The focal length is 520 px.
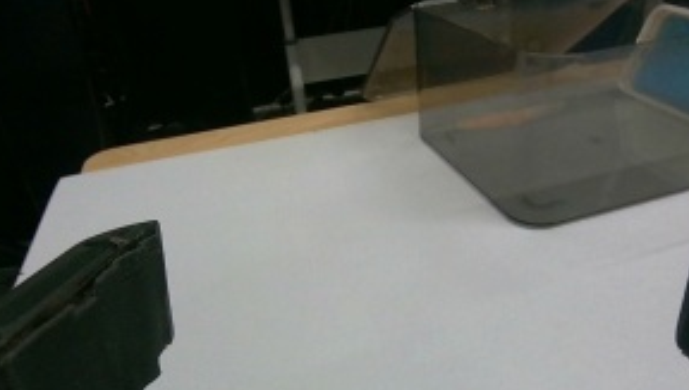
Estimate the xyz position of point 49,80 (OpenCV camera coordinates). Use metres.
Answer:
(-0.698, -0.270, 1.288)

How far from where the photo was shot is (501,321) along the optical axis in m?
0.232

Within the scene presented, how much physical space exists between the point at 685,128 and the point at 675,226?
0.056m

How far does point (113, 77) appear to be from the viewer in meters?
1.892

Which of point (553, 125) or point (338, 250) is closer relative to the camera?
point (553, 125)

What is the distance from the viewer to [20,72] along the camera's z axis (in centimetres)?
125.4

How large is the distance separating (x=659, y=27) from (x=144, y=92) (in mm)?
1801

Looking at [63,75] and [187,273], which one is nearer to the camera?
[187,273]

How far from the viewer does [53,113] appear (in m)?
1.307

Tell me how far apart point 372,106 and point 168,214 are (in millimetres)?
240

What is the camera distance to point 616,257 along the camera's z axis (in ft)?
0.861

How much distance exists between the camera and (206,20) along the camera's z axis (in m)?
1.650

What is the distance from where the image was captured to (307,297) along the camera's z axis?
0.261 meters

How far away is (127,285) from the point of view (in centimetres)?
7.7

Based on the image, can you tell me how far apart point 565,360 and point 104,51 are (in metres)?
1.984

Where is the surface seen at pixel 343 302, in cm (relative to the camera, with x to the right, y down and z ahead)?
(0.0, 5.3, 25.5)

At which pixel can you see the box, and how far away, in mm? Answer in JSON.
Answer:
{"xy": [637, 94], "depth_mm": 263}

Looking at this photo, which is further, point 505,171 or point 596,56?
point 505,171
